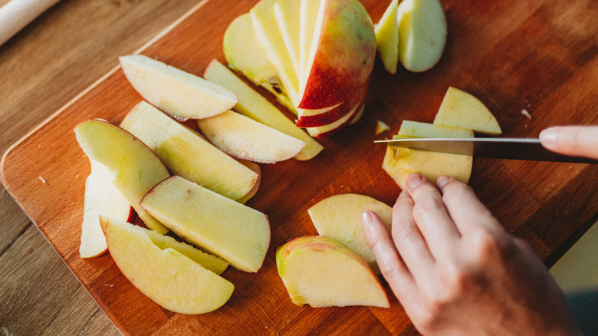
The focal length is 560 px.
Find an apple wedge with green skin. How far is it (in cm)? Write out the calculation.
Position in the image: (188, 152)
Edges: (128, 113), (249, 190)
Span in the image = √((249 - 128)² + (190 - 113)²) = 143 px
True span ≈ 7.0 cm
Distance from the camera = focal length · true span / span in the image = 560 · 7.0 / 143 = 27.4 cm
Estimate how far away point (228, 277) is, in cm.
27.3
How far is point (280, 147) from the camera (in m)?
0.273
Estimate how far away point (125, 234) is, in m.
0.255
